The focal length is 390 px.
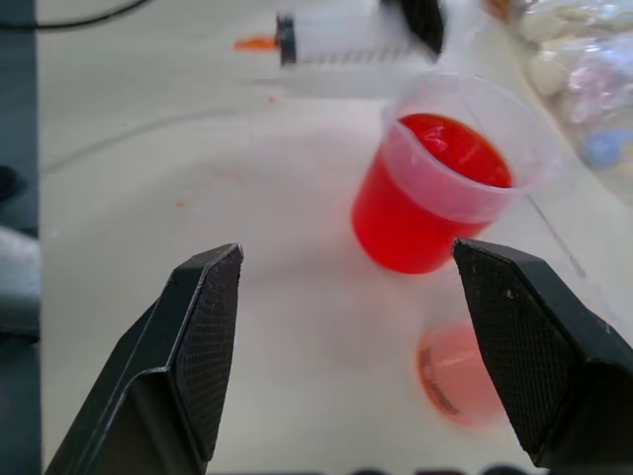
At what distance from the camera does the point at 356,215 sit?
0.273 meters

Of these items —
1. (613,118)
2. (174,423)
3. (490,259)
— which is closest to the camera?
(174,423)

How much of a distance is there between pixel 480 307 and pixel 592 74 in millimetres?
433

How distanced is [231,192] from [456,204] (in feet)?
0.485

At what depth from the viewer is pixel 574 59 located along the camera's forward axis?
1.319 ft

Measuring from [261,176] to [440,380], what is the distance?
18.0cm

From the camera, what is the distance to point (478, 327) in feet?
0.289

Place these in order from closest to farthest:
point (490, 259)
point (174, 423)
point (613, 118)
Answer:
point (174, 423)
point (490, 259)
point (613, 118)

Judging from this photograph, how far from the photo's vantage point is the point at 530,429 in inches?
2.68

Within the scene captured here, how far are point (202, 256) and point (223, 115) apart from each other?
24.5 centimetres

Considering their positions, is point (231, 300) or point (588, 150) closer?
point (231, 300)

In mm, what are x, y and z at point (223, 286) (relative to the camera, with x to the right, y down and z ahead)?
(-19, 10, 83)

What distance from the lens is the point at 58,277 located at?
22.1cm

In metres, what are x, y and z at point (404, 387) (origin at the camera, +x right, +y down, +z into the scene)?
(0.054, 0.087, 0.225)

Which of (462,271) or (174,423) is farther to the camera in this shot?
(462,271)

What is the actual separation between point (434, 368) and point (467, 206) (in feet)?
0.323

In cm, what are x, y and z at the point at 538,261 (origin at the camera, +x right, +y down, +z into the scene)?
(4.4, 0.5, 7.5)

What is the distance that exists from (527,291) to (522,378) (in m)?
0.016

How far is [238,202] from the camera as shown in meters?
0.270

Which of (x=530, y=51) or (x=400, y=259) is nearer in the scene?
(x=400, y=259)

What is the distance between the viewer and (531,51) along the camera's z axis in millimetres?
474

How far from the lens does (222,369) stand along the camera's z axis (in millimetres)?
78

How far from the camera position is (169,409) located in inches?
2.34
